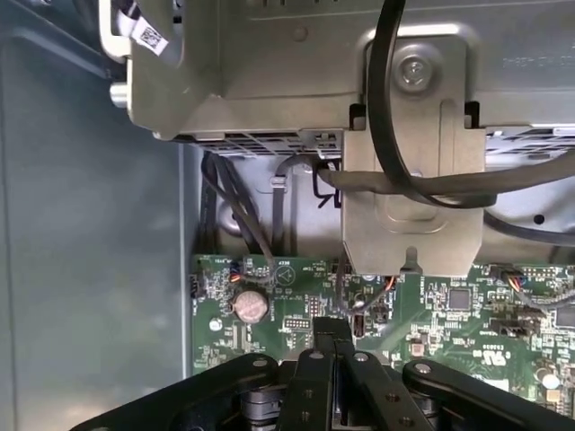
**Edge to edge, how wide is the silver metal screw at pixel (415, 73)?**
0.012 m

